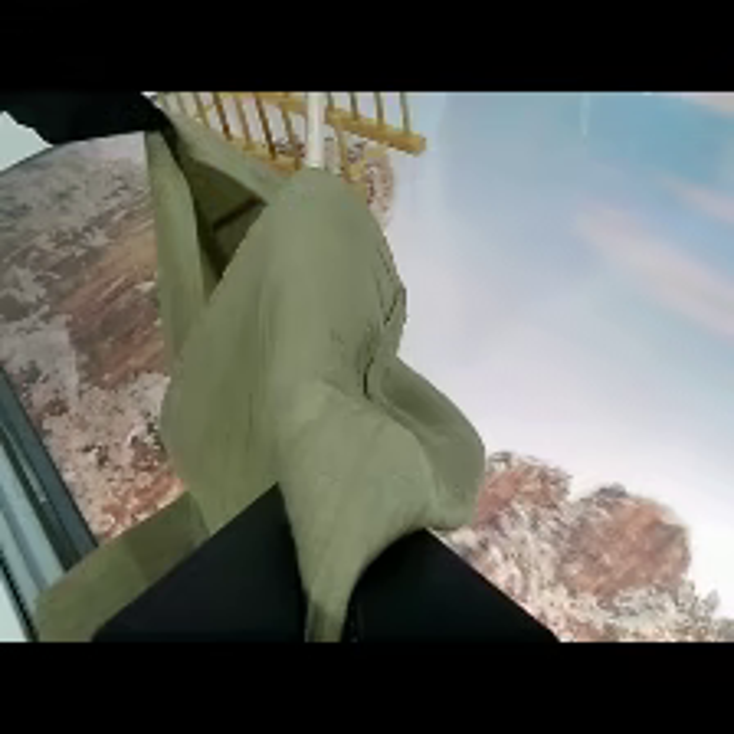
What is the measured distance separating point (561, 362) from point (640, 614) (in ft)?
0.71

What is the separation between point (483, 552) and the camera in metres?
0.53

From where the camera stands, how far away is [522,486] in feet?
1.81

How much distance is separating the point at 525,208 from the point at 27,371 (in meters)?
0.52

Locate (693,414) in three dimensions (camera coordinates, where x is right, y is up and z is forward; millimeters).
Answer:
(279, -7, 562)

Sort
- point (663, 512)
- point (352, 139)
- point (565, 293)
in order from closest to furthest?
point (663, 512), point (565, 293), point (352, 139)

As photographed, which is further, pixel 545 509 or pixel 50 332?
pixel 50 332

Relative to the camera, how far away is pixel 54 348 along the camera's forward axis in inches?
29.39

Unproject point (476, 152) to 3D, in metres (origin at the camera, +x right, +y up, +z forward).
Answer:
(0.172, 0.275, 0.817)

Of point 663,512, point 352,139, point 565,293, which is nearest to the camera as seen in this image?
point 663,512

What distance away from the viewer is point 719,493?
0.52 m

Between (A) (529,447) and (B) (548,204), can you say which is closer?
(A) (529,447)

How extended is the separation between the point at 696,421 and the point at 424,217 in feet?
1.10

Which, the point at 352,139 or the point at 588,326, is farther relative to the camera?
the point at 352,139

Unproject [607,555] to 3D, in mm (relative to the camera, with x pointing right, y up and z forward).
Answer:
(195, -101, 508)

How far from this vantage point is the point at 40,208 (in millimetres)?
913

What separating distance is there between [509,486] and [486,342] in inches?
5.77

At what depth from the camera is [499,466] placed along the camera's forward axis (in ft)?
1.86

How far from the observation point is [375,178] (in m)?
0.82

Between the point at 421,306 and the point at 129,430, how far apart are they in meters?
0.28

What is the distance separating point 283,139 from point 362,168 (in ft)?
0.41

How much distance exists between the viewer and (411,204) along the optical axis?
0.78 metres

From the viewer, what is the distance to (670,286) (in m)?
0.64
